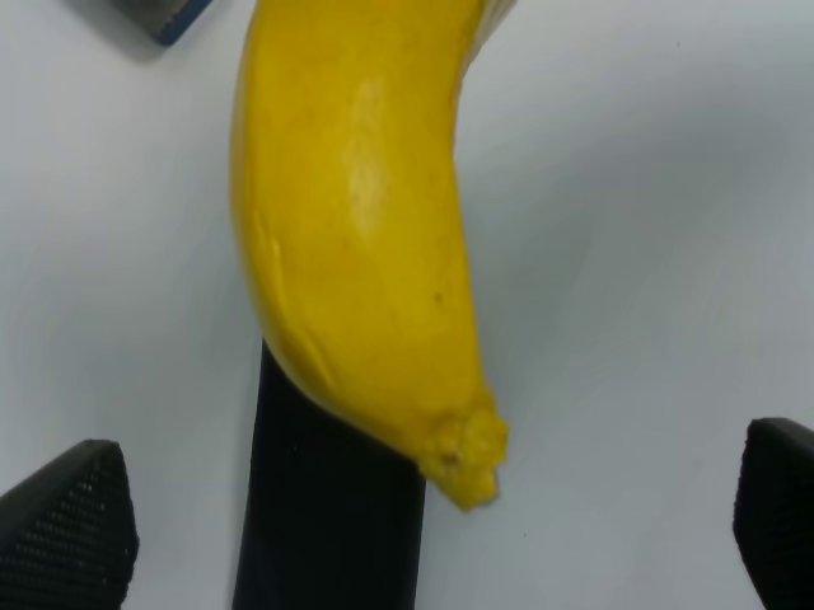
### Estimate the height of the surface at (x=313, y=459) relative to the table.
2.8 cm.

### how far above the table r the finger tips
19.3 cm.

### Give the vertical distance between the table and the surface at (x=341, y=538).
2.8 cm.

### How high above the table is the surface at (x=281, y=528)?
2.4 cm.

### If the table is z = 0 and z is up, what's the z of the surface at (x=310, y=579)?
2.6 cm.

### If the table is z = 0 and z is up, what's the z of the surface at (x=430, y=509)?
0.0 cm.

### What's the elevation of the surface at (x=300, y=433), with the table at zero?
2.6 cm.

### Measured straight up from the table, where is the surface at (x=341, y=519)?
2.9 cm.

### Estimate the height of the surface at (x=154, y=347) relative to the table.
0.0 cm.

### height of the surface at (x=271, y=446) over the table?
2.2 cm.

